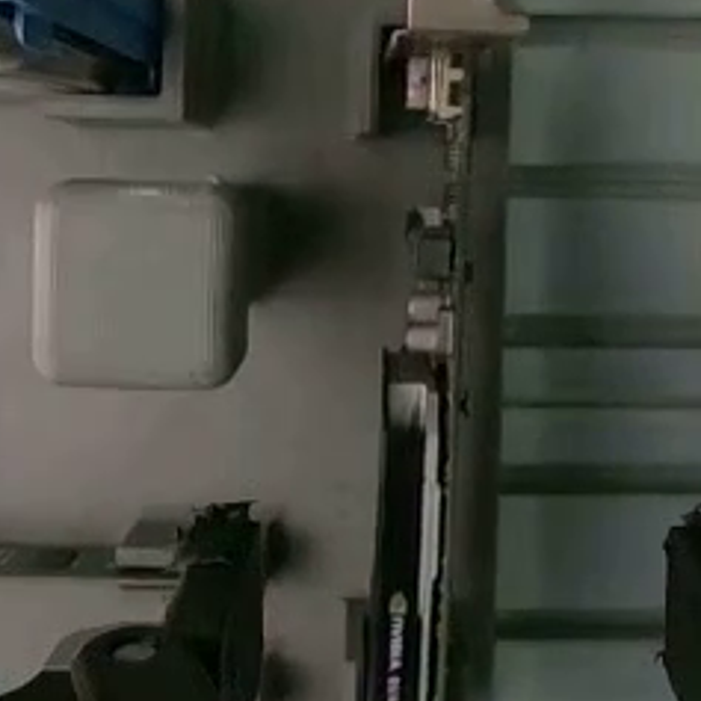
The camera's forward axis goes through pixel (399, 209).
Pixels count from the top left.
What translation vector, in centimeters, points from the camera to the gpu? Axes: x right, y down, z forward.
=> (0.2, 7.4, 22.9)
